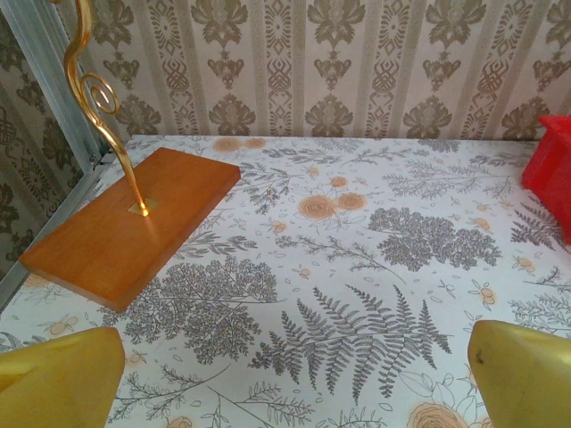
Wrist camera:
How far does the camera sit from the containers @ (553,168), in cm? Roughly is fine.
38 cm
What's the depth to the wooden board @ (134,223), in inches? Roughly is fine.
14 in
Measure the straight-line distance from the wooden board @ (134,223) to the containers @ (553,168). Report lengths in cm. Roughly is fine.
46 cm
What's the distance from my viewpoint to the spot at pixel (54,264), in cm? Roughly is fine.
32 cm
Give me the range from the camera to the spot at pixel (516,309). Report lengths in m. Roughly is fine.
0.30 m
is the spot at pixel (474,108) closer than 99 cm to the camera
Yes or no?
Yes
